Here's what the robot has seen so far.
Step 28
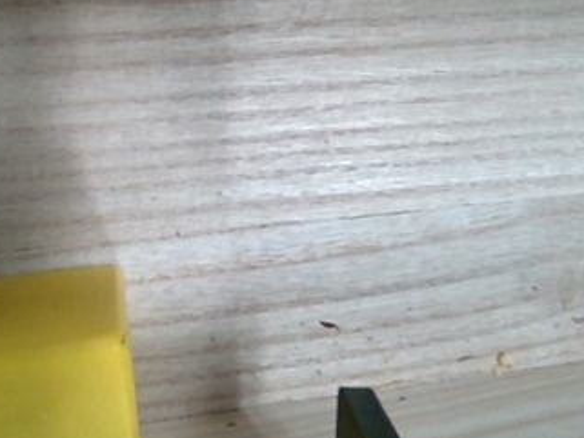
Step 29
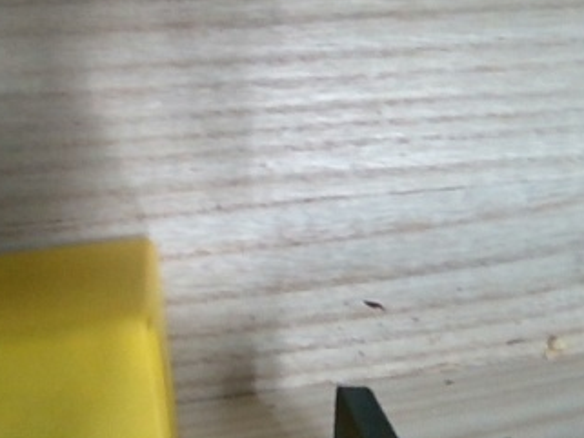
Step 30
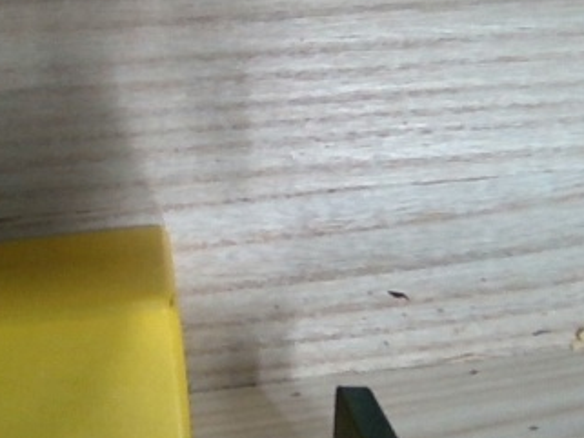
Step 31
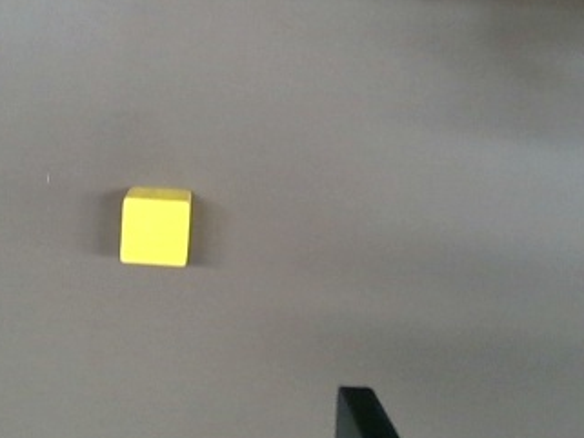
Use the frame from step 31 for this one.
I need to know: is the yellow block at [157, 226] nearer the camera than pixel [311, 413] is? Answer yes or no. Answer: Yes.
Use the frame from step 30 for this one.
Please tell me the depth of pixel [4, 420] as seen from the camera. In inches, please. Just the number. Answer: 5.6
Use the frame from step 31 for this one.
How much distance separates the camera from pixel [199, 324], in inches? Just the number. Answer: 23.0
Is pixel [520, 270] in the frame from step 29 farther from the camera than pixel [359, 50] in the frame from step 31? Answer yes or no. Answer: No.
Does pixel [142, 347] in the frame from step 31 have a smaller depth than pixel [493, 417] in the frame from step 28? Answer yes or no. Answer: No.
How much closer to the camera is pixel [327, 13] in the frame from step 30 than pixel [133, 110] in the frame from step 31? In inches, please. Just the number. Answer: 14.0
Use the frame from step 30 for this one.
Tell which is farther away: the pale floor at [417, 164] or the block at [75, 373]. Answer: pale floor
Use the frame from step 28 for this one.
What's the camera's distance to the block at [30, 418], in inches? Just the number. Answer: 5.8
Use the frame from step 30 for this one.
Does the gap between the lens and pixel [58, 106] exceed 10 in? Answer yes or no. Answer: No.
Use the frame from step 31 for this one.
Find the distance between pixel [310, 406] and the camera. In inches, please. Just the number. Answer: 23.9
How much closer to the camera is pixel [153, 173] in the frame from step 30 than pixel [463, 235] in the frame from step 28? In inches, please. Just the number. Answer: 1.5
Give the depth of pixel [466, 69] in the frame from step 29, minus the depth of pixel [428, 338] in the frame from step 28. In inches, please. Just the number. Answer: -1.3
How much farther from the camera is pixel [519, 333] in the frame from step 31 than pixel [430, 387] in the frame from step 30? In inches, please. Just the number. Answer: 15.8
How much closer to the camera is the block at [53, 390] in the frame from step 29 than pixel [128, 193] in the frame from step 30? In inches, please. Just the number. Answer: 1.8
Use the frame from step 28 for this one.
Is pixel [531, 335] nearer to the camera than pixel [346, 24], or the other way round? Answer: pixel [346, 24]
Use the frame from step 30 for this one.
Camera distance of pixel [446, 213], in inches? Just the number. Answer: 8.2
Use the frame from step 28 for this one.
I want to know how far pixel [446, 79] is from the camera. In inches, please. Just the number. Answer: 8.2
